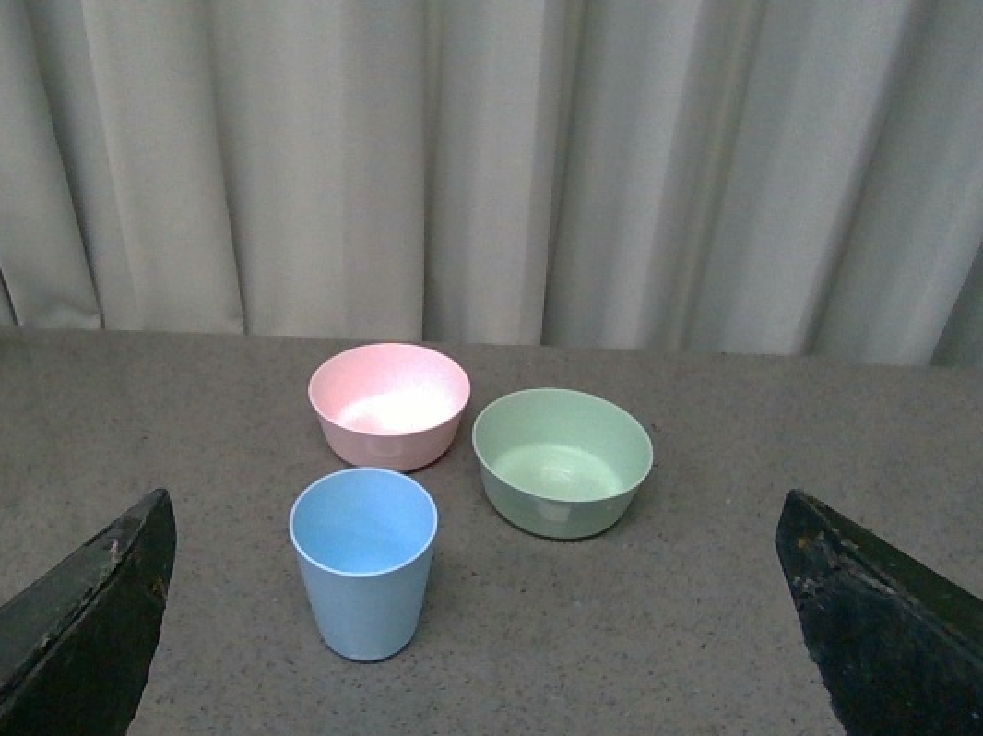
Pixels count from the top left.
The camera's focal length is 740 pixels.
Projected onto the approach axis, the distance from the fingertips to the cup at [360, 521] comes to 24.2 centimeters.
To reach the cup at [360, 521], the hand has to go left.
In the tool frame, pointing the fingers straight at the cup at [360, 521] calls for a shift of 3.2 centimeters to the left and 23.2 centimeters down.
